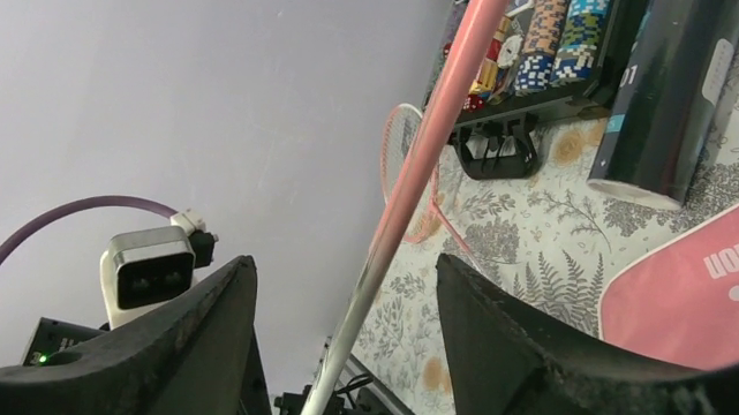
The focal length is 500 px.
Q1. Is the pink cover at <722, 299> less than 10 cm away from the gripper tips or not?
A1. No.

